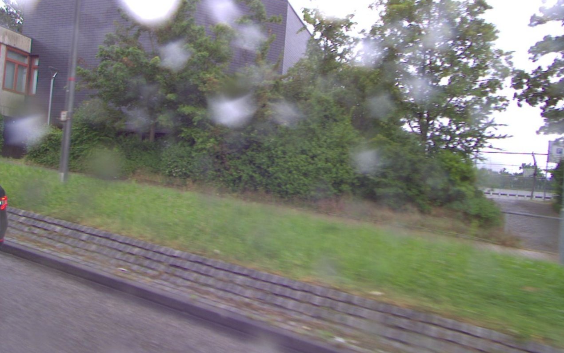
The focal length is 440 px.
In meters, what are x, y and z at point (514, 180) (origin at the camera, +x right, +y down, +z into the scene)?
(23.77, 0.45, 46.92)

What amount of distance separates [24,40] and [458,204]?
25.7 m

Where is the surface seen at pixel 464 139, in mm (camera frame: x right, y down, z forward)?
(6464, -1273, 16172)

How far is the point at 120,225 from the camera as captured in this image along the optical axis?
21.2ft

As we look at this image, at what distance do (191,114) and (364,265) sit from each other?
1117 centimetres

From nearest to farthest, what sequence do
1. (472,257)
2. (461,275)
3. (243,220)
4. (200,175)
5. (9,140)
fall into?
(461,275), (472,257), (243,220), (200,175), (9,140)

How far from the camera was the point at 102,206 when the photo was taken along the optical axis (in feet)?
23.3

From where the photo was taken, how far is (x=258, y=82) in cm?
1455

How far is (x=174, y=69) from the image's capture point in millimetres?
15615

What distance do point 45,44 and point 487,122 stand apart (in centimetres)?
2456

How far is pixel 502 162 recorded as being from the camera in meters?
47.8

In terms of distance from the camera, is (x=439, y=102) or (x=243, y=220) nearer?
(x=243, y=220)

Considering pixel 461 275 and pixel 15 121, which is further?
pixel 15 121

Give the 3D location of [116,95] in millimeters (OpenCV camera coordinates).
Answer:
(-6187, -2914, 15975)

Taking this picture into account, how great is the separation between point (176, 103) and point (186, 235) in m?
10.5

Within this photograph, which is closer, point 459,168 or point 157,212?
point 157,212

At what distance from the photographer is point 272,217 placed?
7.96m

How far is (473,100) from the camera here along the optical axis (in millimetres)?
18245

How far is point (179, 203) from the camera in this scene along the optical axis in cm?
805

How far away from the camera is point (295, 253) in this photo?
572 centimetres

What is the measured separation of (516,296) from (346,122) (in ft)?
32.7

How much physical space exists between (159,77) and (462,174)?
1070 cm

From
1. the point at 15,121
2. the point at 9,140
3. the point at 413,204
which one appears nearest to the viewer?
the point at 413,204
